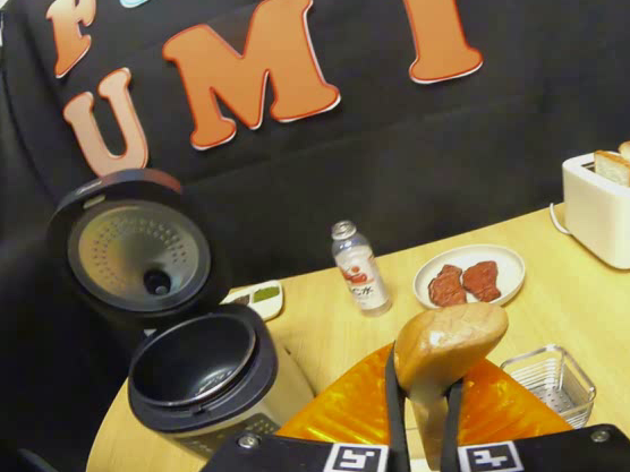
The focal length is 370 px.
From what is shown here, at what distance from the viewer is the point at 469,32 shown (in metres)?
0.596

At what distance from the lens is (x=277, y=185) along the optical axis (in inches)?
32.97

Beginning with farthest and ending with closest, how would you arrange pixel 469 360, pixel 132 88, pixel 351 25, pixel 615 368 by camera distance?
pixel 132 88
pixel 351 25
pixel 615 368
pixel 469 360

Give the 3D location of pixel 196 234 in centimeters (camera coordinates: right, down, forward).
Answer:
(-16.3, 0.3, 47.5)

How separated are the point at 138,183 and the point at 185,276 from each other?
0.188 meters

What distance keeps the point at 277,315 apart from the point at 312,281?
0.478ft

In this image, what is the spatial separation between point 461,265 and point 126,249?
0.598 metres

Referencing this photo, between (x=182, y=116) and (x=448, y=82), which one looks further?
(x=182, y=116)

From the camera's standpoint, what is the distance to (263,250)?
36.74 inches

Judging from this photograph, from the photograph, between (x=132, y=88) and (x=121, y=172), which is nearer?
(x=121, y=172)

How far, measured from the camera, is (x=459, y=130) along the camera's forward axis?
2.323 ft

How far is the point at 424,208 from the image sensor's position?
81.1 centimetres

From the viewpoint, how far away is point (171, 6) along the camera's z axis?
65.8cm

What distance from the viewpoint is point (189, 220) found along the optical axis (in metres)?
0.454

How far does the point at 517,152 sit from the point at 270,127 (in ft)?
1.881

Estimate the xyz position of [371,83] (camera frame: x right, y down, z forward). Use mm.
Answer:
(106, -363, 689)

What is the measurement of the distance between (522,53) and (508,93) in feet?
0.375

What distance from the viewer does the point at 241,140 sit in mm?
798

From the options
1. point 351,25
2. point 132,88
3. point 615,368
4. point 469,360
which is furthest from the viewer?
point 132,88

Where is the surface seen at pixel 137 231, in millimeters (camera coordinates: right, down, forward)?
(-242, 3, 444)

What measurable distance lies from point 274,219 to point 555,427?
0.833 meters

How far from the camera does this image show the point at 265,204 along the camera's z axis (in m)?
0.867

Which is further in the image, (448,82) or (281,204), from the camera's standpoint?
(281,204)
